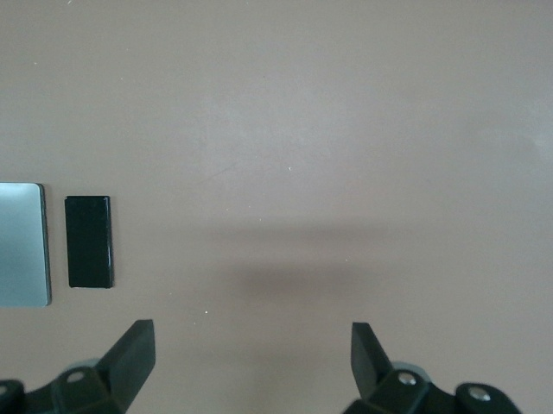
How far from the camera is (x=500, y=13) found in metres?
0.52

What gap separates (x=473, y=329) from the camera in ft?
1.89

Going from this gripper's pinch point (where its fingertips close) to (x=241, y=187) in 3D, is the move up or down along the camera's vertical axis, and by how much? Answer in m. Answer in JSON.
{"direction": "up", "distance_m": 0.094}

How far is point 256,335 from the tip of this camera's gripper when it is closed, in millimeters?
445

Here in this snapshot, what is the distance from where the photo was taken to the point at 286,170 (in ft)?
1.80

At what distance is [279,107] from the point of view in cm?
54.0

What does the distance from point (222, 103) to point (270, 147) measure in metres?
0.10

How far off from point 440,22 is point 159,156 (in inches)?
19.64

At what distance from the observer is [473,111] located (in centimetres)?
53.9

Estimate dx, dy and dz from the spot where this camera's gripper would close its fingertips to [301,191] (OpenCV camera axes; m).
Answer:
(0.049, -0.087, 0.390)

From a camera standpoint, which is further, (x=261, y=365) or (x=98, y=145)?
(x=261, y=365)

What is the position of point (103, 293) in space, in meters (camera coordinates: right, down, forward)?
(-0.303, 0.148, 0.573)

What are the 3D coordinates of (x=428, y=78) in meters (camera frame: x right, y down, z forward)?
(0.240, -0.210, 0.534)

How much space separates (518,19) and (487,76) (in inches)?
3.79

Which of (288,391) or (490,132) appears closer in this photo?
(490,132)

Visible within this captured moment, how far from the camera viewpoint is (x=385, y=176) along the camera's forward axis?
550 millimetres

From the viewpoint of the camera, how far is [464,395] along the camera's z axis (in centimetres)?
9.6

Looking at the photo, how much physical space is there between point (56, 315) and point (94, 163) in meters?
0.28

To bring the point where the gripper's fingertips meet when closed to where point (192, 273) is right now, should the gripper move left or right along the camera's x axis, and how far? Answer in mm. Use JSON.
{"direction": "left", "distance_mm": 136}

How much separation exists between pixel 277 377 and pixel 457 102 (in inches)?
21.88

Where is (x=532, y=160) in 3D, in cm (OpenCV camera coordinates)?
(41.9, -7.9, 54.7)

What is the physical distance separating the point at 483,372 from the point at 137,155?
2.308 feet

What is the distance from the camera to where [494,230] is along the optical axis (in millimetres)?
559

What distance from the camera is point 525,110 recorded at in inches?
21.20

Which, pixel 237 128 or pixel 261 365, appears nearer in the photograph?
pixel 237 128
